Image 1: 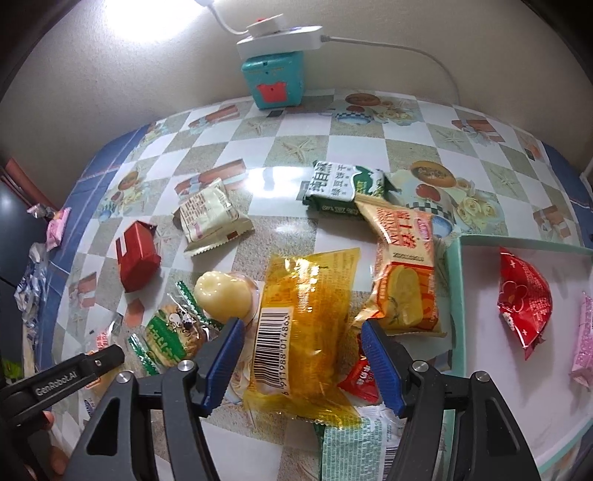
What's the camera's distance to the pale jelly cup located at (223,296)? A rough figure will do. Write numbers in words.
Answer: one hundred forty millimetres
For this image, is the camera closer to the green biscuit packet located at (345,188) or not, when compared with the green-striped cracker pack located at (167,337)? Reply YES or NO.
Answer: NO
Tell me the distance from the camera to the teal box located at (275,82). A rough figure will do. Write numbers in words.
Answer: two hundred forty-one millimetres
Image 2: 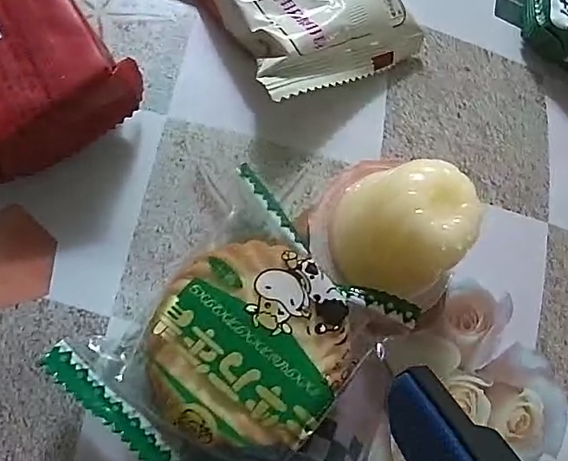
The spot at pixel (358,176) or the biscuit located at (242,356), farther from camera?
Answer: the spot at pixel (358,176)
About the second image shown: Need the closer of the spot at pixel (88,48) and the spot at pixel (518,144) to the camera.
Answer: the spot at pixel (88,48)
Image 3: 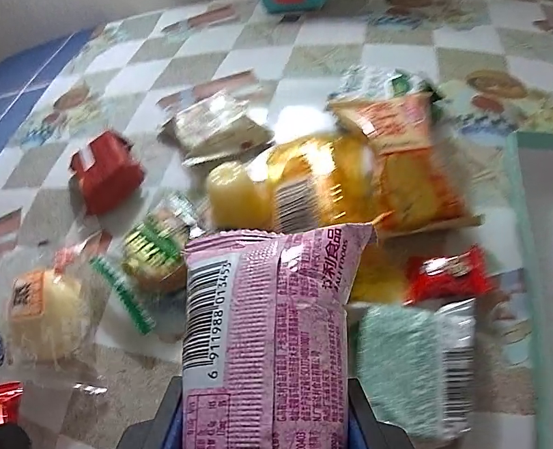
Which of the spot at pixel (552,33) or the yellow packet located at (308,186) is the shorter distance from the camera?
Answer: the yellow packet located at (308,186)
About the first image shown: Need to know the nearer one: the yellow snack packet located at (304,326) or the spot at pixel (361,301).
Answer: the yellow snack packet located at (304,326)
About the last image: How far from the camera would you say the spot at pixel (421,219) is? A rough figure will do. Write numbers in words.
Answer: two hundred fourteen millimetres
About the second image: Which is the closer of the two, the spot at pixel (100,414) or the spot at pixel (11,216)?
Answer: the spot at pixel (100,414)
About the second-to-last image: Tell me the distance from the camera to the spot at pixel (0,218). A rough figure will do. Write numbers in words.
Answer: one hundred thirty-six millimetres
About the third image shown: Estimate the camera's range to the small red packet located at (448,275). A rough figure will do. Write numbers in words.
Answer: one hundred ninety-nine millimetres
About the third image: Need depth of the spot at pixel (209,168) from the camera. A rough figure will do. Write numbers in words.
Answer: three hundred two millimetres
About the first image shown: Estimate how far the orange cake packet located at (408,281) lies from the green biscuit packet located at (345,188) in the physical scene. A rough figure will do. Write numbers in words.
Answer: eighty-nine millimetres
